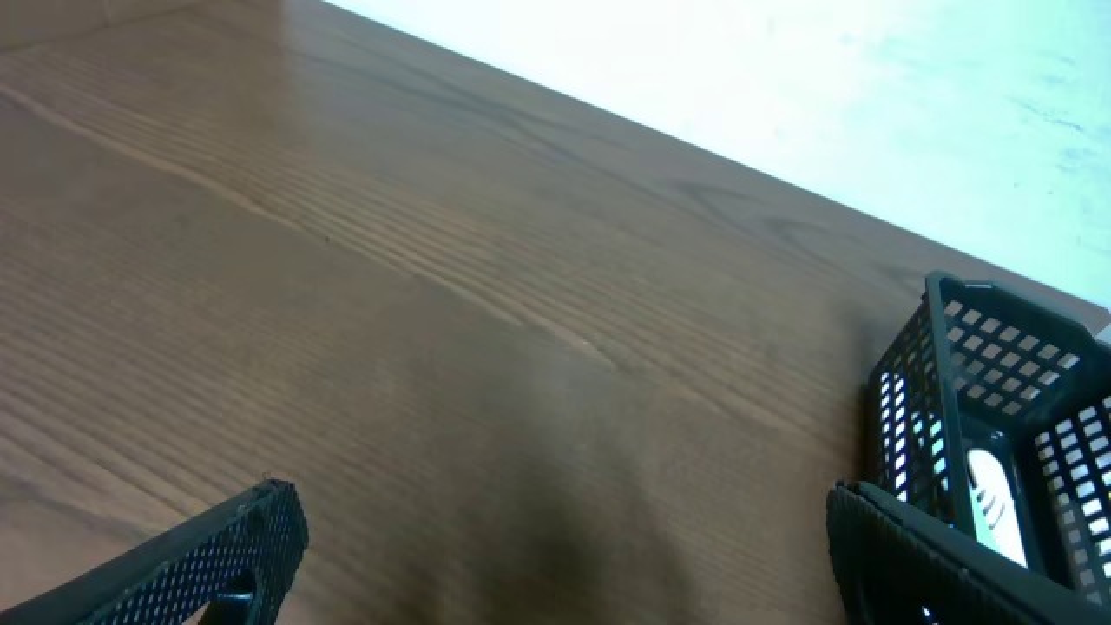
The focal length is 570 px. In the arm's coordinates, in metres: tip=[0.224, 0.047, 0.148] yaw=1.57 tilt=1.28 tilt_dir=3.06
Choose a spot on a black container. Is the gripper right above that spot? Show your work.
Black container: at (997, 375)
Spot straight below the gripper: below the image
Gap right in the image ≈ 0.327 m
Gap up in the image ≈ 0.193 m
Image right, in the arm's axes = (cos(yaw), sin(yaw)) = (cos(1.57), sin(1.57)) = (0.001, 1.000)
Image up, in the arm's axes = (-sin(yaw), cos(yaw)) = (-1.000, 0.001)
Move = gap right × image right + gap up × image up = 0.327 × (0.001, 1.000) + 0.193 × (-1.000, 0.001) = (-0.193, 0.327) m
Target = tip + move = (0.224, 0.047) + (-0.193, 0.327) = (0.031, 0.374) m
Distance to move = √((-0.193)² + 0.327²) = 0.380 m
Lined up (within 0.02 m)? 0.380 ≥ 0.02, so no
